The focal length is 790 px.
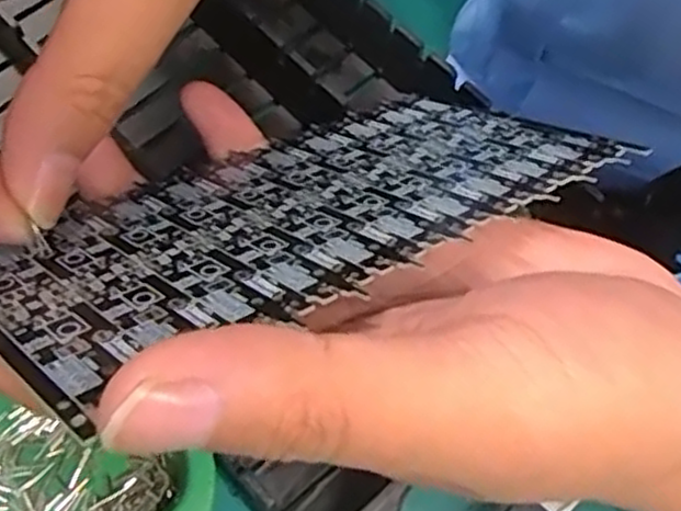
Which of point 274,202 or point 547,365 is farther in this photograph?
point 274,202

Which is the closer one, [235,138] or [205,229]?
[205,229]

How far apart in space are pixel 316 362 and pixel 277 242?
5.7 centimetres

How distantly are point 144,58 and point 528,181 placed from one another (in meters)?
0.097

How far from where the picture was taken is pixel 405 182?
20.0 cm

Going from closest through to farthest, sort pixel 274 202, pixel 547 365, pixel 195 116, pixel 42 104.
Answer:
pixel 547 365 → pixel 42 104 → pixel 274 202 → pixel 195 116

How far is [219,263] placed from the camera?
0.162 m

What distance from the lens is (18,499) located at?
0.220m

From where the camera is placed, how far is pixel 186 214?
185 millimetres

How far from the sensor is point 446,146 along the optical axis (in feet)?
0.726

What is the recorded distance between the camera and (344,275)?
15.8 centimetres

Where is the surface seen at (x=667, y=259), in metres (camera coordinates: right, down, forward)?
(0.086, 0.001, 0.219)

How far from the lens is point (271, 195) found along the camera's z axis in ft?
0.636

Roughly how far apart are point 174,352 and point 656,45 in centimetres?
16.9

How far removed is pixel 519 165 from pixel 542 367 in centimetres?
9.1

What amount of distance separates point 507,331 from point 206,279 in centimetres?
6.0

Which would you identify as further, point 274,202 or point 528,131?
point 528,131

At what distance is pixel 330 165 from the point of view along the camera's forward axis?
0.694 feet

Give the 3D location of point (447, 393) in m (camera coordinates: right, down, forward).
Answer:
(0.016, 0.021, 0.123)

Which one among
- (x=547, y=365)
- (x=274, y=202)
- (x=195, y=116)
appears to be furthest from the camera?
(x=195, y=116)

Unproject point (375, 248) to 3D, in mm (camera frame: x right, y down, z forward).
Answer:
(7, -2, 168)

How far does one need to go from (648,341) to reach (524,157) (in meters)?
0.085

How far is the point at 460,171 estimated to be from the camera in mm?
205
